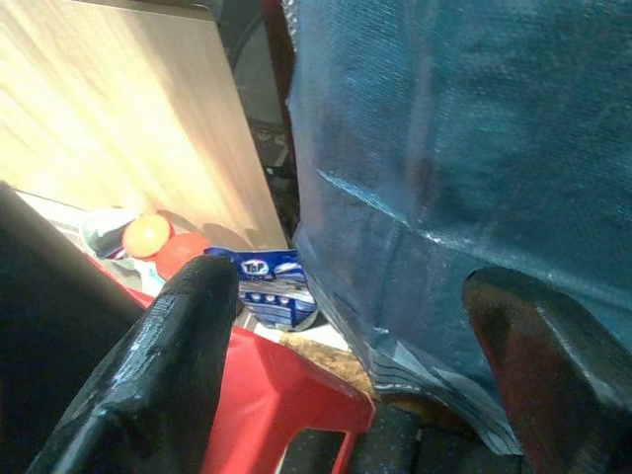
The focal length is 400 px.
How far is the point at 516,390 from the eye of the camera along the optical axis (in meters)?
0.079

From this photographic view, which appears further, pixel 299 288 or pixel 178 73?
pixel 299 288

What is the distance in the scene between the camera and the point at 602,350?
0.065 meters

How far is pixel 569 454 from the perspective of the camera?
0.065 m

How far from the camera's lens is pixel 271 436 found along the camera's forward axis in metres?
0.286

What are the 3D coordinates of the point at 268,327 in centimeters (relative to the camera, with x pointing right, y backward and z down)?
(-11.0, -86.3, 19.2)

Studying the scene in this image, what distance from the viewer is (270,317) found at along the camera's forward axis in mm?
842

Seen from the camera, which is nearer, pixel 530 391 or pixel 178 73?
pixel 530 391

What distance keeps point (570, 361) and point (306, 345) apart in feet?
2.574

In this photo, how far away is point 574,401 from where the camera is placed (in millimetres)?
64

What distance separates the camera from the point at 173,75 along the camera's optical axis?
48.8cm

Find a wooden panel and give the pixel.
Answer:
(129, 118)

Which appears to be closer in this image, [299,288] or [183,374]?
[183,374]

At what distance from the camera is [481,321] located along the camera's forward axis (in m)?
0.093

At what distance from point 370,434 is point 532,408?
2.296 ft

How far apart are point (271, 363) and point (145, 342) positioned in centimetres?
25.5

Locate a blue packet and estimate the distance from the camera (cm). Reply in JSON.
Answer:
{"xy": [273, 287], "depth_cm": 77.7}

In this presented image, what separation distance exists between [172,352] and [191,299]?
1.2 centimetres

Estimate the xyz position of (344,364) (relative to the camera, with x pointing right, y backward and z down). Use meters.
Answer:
(0.049, -0.791, 0.250)
